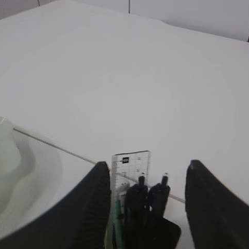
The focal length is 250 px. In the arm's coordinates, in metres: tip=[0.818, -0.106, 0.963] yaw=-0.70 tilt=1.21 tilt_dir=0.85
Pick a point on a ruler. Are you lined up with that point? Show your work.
Ruler: at (130, 169)
Where the gripper would land if lowered vertically: (135, 243)
Offset right in the image ≈ -0.007 m
Offset up in the image ≈ 0.037 m
Image right, in the arm's axes = (cos(yaw), sin(yaw)) = (cos(-0.70), sin(-0.70)) = (0.765, -0.644)
Image up, in the arm's axes = (-sin(yaw), cos(yaw)) = (0.644, 0.765)
Move = offset right × image right + offset up × image up = -0.007 × (0.765, -0.644) + 0.037 × (0.644, 0.765) = (0.018, 0.033) m
Goal = tip + move = (0.818, -0.106) + (0.018, 0.033) = (0.836, -0.073) m
Distance to move = √(0.018² + 0.033²) = 0.038 m
Lined up (within 0.02 m)? 0.038 ≥ 0.02, so no
